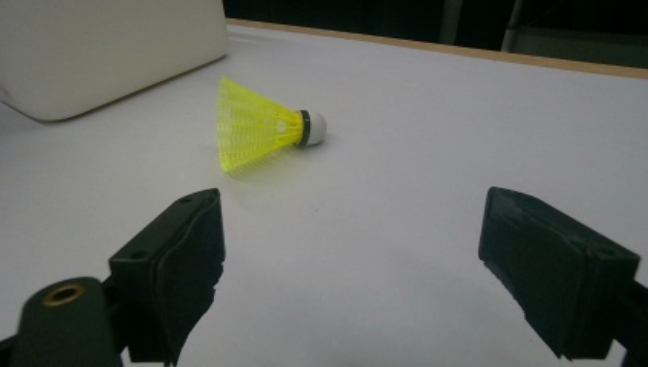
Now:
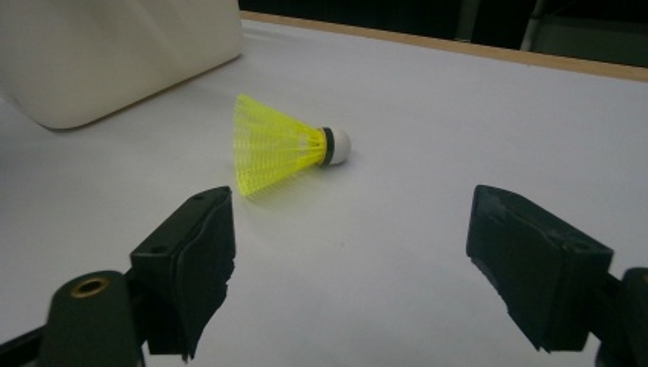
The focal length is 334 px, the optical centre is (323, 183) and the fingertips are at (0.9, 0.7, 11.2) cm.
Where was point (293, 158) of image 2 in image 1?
[272, 136]
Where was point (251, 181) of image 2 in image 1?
[232, 155]
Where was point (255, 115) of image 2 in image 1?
[236, 95]
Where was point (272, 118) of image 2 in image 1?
[252, 99]
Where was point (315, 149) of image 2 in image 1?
[293, 128]
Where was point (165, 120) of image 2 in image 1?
[153, 112]
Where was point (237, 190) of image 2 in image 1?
[220, 168]
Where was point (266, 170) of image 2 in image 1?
[246, 146]
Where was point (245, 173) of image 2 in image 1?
[226, 150]
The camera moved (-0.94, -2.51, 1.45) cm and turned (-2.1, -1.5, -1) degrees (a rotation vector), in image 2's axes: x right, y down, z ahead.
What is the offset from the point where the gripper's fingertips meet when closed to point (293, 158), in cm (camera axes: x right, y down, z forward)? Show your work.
In image 1: (272, 136)
Lens distortion: small
Corrected for the turn = (272, 136) rotated by (2.1, 1.5, 1) degrees = (282, 123)
Shift in y = 123 - 158 = -35 px
Pixels from centre = 123 - 183 = -60 px
Depth = (focal length × move down - pixels from centre × move ahead) / shift = (334 × (-2.51) - (-60) × 1.45) / (-35) = (-838.34 - (-87)) / (-35) = -751.34 / (-35) = 21.5 cm
Right of the camera = (x - centre x) × depth / focal length = (293 - 323) × 21.5 / 334 = -1.9 cm
Down from the camera = (y - centre y) × depth / focal length = (158 - 183) × 21.5 / 334 = -1.6 cm
Offset = (right, down, depth) - fingertips = (-1.9, -1.6, 21.5) - (0.9, 0.7, 11.2) = (-2.8, -2.3, 10.3) cm
Between the fingers? no
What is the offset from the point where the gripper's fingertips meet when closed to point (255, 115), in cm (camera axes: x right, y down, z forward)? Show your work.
In image 1: (236, 95)
Lens distortion: small
Corrected for the turn = (236, 95) rotated by (2.1, 1.5, 1) degrees = (246, 81)
Shift in y = 81 - 115 = -34 px
Pixels from centre = 81 - 183 = -102 px
Depth = (focal length × move down - pixels from centre × move ahead) / shift = (334 × (-2.51) - (-102) × 1.45) / (-34) = (-838.34 - (-147.9)) / (-34) = -690.44 / (-34) = 20.3 cm
Right of the camera = (x - centre x) × depth / focal length = (255 - 323) × 20.3 / 334 = -4.1 cm
Down from the camera = (y - centre y) × depth / focal length = (115 - 183) × 20.3 / 334 = -4.1 cm
Offset = (right, down, depth) - fingertips = (-4.1, -4.1, 20.3) - (0.9, 0.7, 11.2) = (-5.0, -4.8, 9.1) cm
Between the fingers? no
